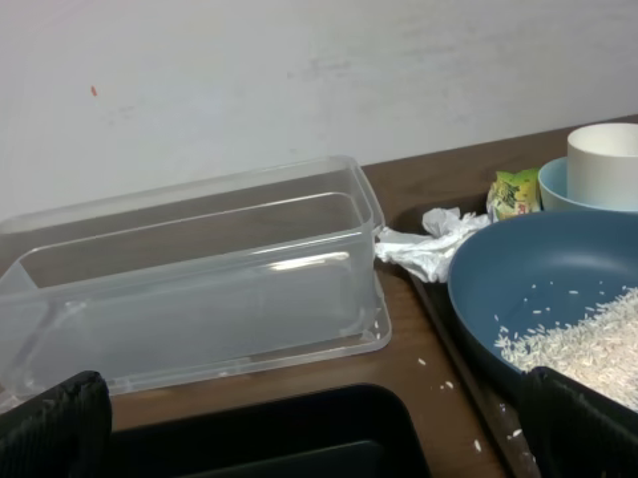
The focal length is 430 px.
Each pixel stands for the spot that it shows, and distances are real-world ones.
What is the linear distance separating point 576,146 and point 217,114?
0.41 m

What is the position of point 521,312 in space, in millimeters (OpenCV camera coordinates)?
(150, 55, 321)

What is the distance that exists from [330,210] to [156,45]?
310 millimetres

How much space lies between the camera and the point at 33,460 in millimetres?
74

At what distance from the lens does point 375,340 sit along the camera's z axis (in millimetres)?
327

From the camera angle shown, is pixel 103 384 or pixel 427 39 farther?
pixel 427 39

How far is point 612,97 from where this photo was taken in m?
0.63

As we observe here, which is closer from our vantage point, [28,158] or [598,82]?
[28,158]

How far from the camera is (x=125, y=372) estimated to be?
0.33m

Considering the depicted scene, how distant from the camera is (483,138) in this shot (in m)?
0.63

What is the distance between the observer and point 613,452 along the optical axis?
0.207ft

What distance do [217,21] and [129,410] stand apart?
435mm

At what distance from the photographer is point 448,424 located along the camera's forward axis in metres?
0.26

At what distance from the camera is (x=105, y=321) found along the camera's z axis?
29.9cm

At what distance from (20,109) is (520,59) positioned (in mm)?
651

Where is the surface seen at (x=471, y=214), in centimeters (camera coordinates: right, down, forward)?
(14.3, -2.3, 40.9)

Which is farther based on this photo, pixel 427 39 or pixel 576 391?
pixel 427 39

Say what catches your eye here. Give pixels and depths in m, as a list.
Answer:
- white cup (621, 159): 0.336 m
- dark blue plate (548, 267): 0.351 m
